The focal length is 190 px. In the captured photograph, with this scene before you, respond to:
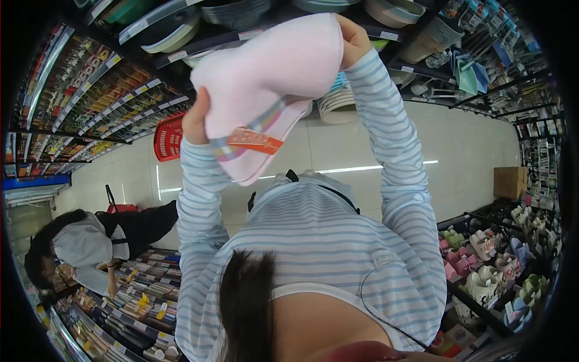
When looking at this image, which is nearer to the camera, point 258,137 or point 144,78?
point 258,137

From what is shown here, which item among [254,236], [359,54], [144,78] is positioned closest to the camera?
[359,54]

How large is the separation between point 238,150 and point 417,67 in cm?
122.3

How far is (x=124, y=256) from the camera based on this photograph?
65.3 cm

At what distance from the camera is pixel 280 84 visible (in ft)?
0.52

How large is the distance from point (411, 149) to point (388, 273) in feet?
0.64

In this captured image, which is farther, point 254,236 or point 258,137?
point 254,236

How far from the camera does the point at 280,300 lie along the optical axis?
0.17m

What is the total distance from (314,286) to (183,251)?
252mm

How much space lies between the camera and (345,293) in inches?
6.48

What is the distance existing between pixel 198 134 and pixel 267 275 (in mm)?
183

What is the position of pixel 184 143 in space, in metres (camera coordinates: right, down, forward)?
(-0.141, -0.053, 0.222)

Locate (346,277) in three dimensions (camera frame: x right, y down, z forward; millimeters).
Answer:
(65, 106, 182)

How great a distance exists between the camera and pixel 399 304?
5.69 inches

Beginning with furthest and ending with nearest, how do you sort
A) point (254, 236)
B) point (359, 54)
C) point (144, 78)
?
point (144, 78), point (254, 236), point (359, 54)

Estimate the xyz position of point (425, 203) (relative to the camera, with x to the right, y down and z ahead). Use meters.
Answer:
(0.227, 0.035, 0.249)

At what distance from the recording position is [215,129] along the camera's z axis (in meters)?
0.19

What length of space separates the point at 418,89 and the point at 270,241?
1.62m

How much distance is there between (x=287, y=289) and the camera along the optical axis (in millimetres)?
177

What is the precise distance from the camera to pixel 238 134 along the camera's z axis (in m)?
0.19

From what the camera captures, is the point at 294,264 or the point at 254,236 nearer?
the point at 294,264

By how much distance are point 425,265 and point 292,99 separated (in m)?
0.28

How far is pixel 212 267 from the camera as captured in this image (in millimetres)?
245
